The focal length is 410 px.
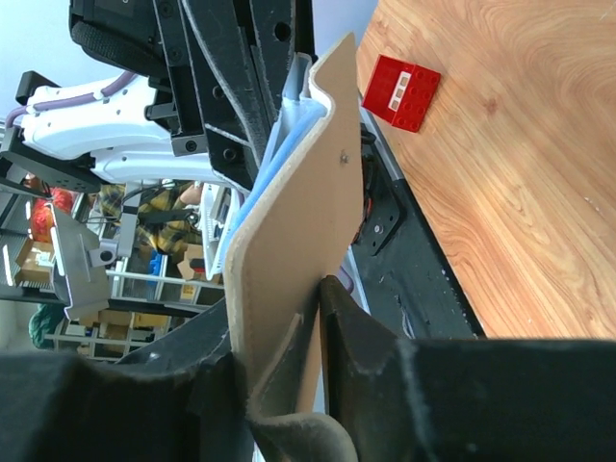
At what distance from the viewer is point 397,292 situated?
1.383ft

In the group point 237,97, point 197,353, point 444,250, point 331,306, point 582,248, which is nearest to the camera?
point 197,353

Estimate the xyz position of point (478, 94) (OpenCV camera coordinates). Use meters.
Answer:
(0.151, -0.120, 0.362)

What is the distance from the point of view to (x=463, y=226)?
35.3cm

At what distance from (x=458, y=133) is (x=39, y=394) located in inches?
15.58

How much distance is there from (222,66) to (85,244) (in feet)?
2.668

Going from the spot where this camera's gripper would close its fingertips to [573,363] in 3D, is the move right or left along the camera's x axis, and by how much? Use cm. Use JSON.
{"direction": "right", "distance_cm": 2.7}

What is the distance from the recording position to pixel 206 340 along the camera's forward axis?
0.083 m

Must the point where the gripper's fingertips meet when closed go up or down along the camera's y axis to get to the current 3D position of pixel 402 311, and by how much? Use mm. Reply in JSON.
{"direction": "down", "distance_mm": 62}

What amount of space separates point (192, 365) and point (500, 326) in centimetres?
28.5

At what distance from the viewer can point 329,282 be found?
12.6 cm

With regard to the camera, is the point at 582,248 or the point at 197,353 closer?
the point at 197,353

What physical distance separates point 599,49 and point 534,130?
61mm

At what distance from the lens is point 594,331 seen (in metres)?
0.235

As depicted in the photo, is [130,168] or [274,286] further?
[130,168]

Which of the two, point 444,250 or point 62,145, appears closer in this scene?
point 444,250

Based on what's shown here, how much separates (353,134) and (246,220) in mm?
68

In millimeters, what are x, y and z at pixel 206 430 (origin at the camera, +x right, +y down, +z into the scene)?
(-16, 32, 66)

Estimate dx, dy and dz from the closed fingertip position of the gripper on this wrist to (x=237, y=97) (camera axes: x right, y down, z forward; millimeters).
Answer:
(-23, -71, 17)

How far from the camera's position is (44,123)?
397mm

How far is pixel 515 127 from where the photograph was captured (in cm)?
31.6

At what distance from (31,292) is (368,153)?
4821 mm

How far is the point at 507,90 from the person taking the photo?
330 mm

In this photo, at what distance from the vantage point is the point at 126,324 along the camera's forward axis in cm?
472.2

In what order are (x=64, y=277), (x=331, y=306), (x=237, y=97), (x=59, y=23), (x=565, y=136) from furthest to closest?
(x=64, y=277)
(x=59, y=23)
(x=565, y=136)
(x=237, y=97)
(x=331, y=306)

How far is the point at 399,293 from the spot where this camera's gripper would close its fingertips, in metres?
0.291

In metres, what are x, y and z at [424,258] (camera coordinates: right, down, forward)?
(0.111, 0.026, 0.392)
